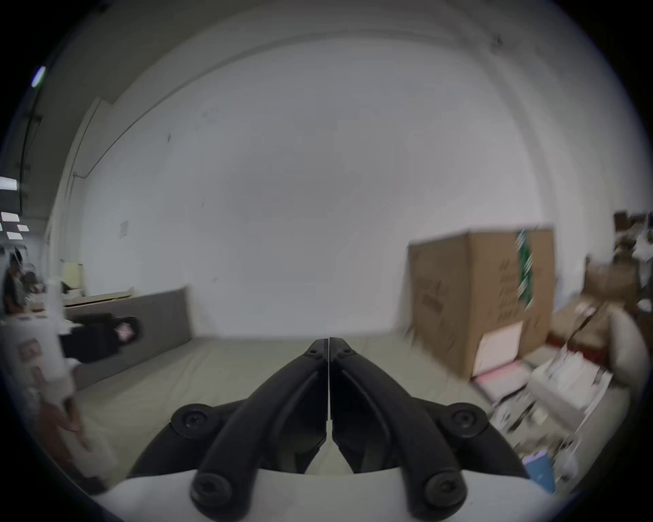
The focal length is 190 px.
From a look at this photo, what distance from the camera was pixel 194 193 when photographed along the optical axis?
1.206 m

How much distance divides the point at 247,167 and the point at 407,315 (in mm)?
1432

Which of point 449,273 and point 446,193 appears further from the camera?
point 446,193

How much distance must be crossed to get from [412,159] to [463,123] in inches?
25.49

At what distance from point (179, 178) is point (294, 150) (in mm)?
1029

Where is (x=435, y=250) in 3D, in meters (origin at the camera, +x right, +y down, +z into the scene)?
(0.458, -0.046, 0.726)

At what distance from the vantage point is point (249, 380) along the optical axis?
2.115 ft

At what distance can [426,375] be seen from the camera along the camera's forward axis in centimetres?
56.4

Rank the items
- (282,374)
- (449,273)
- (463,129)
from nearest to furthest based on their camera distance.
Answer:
(282,374) → (449,273) → (463,129)

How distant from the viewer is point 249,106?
115.6cm

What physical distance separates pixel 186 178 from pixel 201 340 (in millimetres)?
1267

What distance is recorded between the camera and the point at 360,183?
1.100 metres

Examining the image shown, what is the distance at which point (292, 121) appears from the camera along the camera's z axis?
112.7 centimetres

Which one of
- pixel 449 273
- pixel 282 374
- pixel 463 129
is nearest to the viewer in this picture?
pixel 282 374

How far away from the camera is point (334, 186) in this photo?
3.660ft

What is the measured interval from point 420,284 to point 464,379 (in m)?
0.542

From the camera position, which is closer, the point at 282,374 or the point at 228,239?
the point at 282,374

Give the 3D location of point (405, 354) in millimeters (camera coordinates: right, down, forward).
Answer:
(359, 421, 761)

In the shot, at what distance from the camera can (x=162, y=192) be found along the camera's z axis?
1241mm

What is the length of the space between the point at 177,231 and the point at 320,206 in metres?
1.146

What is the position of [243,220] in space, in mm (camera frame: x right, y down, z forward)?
(-542, -267, 1169)

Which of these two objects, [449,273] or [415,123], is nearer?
[449,273]

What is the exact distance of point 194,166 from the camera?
3.962 feet
